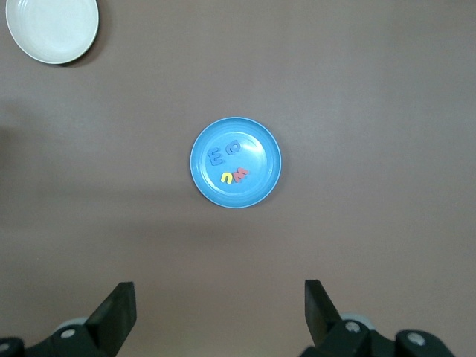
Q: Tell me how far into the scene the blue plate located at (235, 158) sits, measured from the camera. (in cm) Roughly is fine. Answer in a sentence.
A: The z-distance from the camera to the blue plate located at (235, 158) is 64 centimetres.
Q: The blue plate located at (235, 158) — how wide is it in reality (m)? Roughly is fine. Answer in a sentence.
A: The true width of the blue plate located at (235, 158) is 0.20 metres.
